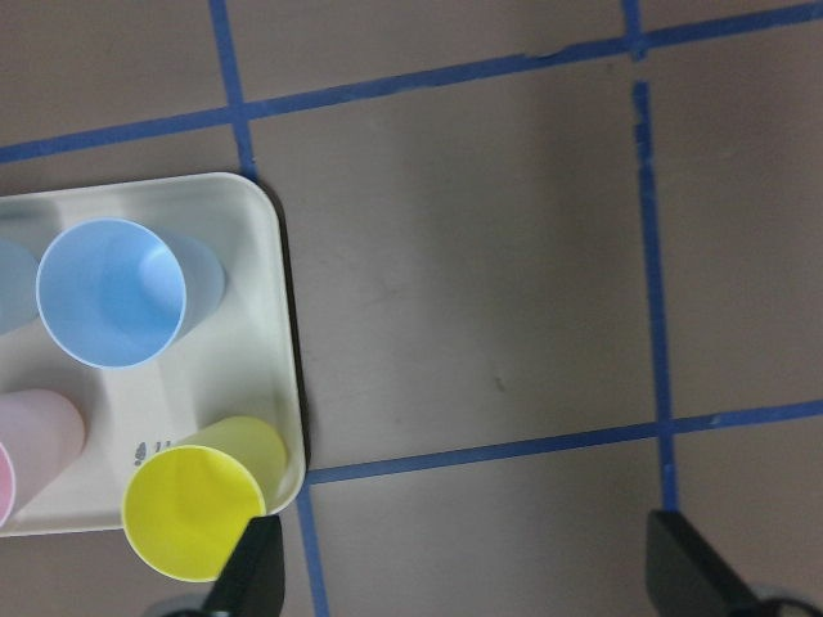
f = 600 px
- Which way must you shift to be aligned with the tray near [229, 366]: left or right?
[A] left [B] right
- [A] left
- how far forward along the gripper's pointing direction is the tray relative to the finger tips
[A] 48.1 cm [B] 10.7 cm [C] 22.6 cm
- [C] 22.6 cm
